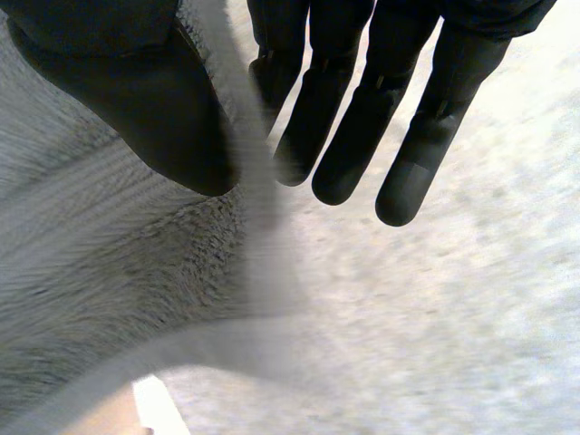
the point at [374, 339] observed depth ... 58.3 cm
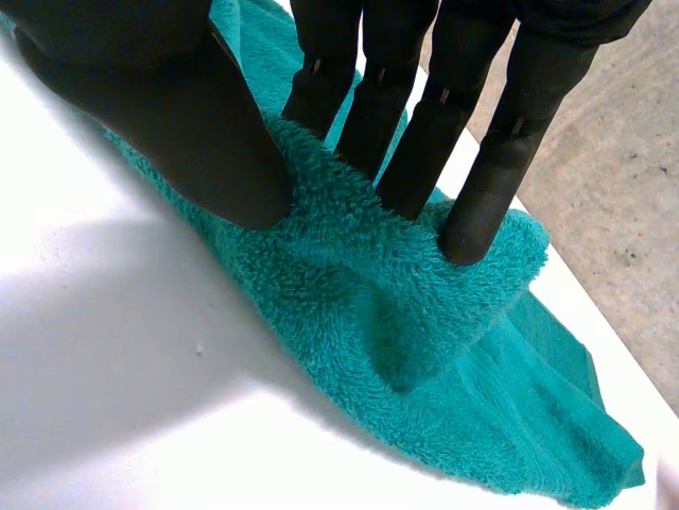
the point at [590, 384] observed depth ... 36.7 cm
